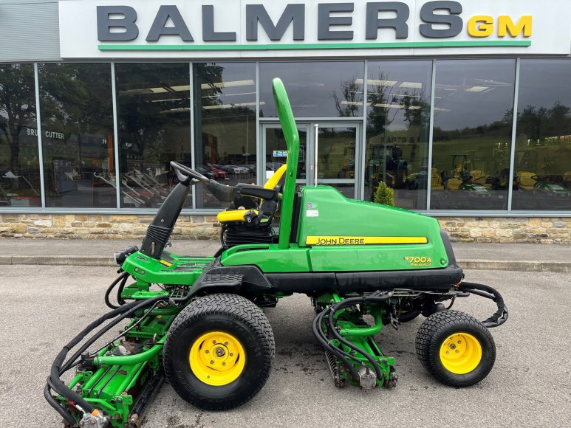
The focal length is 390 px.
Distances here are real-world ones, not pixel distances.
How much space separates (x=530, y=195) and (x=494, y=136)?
1.46 metres

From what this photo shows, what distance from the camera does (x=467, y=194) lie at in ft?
27.2

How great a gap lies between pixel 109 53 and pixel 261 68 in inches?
123

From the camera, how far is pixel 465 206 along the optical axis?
827cm

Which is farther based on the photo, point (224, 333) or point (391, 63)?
point (391, 63)

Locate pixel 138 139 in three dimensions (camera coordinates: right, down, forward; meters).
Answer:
(-3.21, -1.62, 8.43)

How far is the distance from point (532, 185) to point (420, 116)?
280 cm

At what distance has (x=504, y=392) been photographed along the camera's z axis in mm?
2953

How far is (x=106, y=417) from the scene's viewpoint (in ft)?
7.70

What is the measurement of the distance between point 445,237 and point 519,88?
21.2 ft

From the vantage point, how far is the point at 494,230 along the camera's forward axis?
26.7 ft

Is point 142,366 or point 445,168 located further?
point 445,168

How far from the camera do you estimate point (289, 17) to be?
7.60 meters

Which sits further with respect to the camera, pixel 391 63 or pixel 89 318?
pixel 391 63

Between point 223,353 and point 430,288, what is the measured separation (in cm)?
173

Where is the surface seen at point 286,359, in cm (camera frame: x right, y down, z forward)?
(1, 131, 348)

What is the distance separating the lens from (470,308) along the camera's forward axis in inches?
188

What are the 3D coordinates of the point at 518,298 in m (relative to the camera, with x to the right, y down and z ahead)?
(3.13, 1.14, 5.20)

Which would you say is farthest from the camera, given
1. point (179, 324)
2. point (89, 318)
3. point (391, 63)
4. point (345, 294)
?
point (391, 63)

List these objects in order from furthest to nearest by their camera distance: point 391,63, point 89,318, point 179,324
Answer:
point 391,63 > point 89,318 > point 179,324

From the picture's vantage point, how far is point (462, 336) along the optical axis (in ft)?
9.93

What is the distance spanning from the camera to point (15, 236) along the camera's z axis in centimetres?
845

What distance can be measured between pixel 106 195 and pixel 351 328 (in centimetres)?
710
